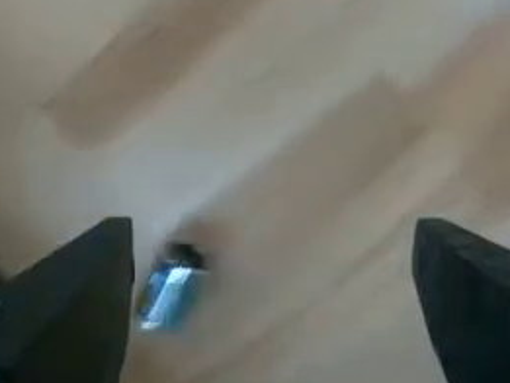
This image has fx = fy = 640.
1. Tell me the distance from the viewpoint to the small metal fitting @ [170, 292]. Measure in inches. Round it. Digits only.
6
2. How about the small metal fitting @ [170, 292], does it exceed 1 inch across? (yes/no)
No.
